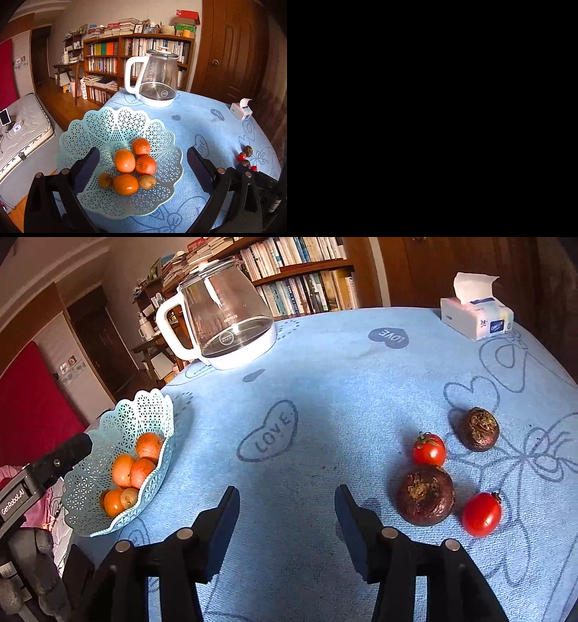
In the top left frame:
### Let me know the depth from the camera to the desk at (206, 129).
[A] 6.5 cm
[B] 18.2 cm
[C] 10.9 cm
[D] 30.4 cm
D

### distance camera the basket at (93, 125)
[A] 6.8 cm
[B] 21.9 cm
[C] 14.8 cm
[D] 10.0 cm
B

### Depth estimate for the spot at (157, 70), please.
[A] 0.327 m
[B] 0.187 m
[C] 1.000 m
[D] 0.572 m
A

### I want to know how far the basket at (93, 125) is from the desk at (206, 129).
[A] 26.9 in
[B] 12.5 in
B

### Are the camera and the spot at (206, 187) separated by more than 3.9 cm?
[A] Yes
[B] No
A

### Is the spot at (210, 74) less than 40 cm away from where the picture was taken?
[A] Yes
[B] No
B

